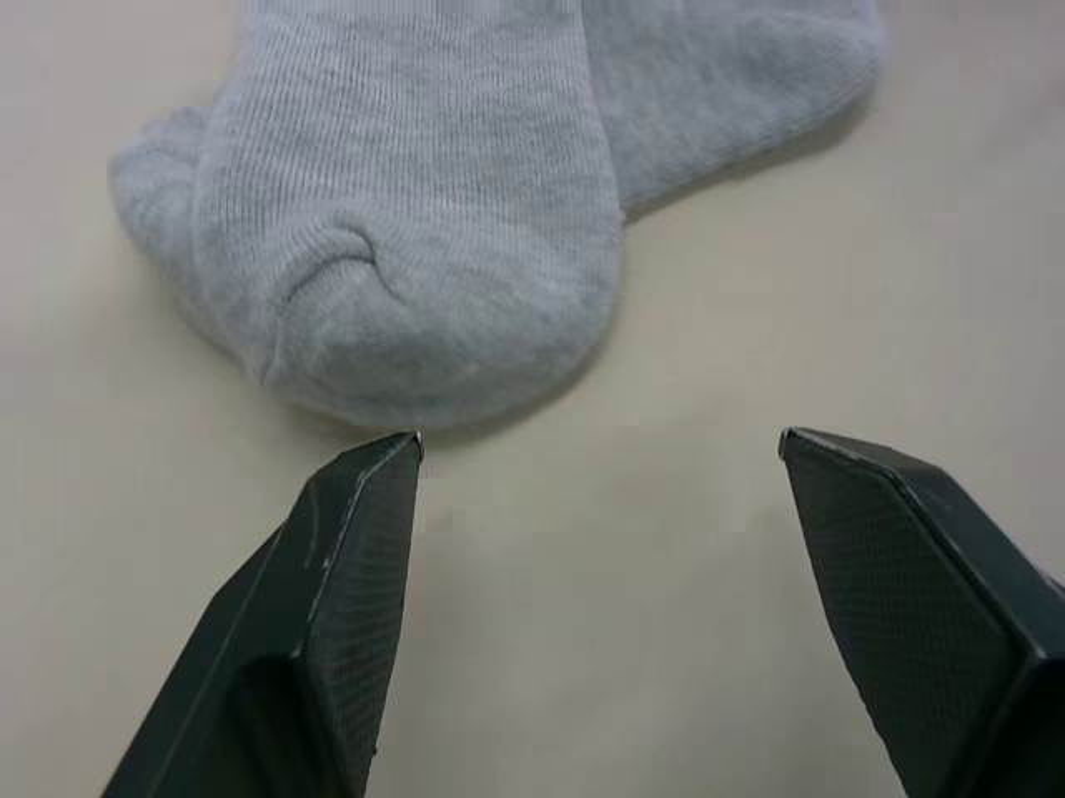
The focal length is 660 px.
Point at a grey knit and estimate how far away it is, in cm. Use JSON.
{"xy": [386, 216], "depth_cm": 10.8}
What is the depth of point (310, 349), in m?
0.10
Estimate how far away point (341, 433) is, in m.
0.11
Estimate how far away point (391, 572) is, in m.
0.08
